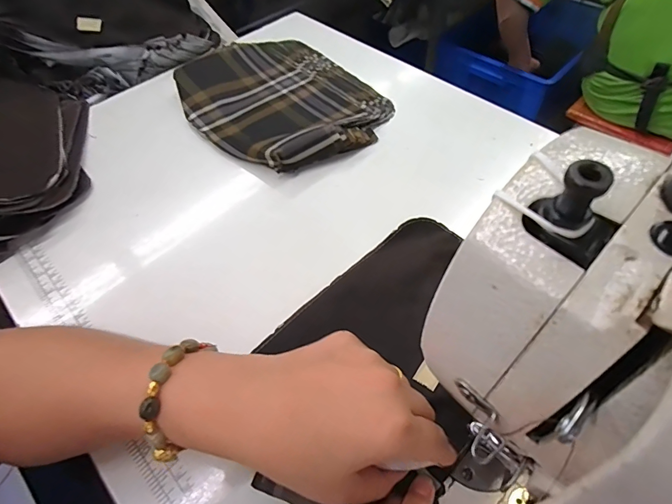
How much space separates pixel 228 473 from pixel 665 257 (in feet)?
0.925

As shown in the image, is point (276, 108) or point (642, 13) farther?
point (642, 13)

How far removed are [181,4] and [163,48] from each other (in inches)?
4.30

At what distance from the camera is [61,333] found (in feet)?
0.907

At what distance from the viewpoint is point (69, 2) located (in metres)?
0.568

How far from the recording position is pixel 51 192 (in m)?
0.411

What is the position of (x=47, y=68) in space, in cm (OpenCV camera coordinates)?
(-41.7, -26.6, 59.2)

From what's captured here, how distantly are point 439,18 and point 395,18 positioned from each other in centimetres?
22.8

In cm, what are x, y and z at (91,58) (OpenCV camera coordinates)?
(-33.2, -26.4, 55.3)

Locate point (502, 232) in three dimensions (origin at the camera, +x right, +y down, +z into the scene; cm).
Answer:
(4.5, -0.5, 10.4)

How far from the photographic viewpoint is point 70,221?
41.2cm

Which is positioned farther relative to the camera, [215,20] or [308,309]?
[215,20]

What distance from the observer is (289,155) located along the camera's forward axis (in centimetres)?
41.9

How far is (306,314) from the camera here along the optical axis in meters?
0.331

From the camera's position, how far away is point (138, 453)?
280 mm

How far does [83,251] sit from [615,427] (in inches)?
16.95

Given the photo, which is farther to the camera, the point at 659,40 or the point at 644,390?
the point at 659,40

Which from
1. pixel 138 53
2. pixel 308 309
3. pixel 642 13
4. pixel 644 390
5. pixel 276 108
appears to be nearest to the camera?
pixel 644 390

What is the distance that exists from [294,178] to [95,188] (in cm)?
21.2

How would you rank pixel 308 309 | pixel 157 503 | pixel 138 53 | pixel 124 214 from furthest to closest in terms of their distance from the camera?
pixel 138 53 > pixel 124 214 > pixel 308 309 > pixel 157 503

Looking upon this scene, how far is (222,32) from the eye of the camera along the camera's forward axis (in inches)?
29.95

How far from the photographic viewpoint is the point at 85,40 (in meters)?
0.587

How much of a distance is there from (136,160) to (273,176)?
0.507 feet
